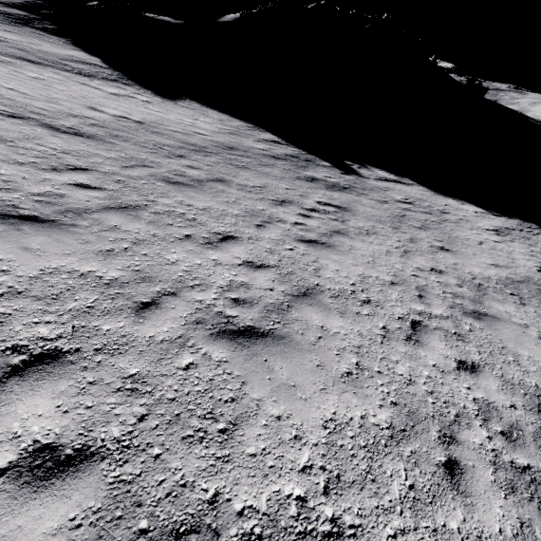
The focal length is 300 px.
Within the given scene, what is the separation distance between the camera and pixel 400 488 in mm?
3087

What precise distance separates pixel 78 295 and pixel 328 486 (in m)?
3.61

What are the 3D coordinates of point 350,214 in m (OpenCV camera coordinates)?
(2.85, -2.00, 10.96)

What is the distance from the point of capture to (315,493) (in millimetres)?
2790

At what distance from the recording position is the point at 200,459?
2.71 m

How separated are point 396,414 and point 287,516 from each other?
6.47 ft

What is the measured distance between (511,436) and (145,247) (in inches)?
241

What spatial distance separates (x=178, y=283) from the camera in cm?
471

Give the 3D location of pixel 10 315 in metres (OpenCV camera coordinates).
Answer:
(-2.89, 0.50, 3.30)

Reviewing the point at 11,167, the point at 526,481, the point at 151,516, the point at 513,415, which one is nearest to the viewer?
the point at 151,516

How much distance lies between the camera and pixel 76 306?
146 inches

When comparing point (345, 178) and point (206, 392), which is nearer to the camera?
point (206, 392)

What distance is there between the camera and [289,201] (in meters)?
10.2

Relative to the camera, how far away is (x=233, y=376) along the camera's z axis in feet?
11.7

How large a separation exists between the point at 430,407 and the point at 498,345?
128 inches

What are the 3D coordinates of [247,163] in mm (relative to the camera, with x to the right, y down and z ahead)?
(-995, -4470, 12623)

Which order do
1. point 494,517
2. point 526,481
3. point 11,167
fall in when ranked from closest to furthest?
point 494,517 < point 526,481 < point 11,167

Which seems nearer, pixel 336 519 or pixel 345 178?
pixel 336 519

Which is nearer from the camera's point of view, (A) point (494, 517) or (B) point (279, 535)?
(B) point (279, 535)

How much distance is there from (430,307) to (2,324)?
7.28 m

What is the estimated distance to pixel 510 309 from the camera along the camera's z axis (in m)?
8.01

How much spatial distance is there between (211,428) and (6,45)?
2977 centimetres

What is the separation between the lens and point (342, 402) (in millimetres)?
3758
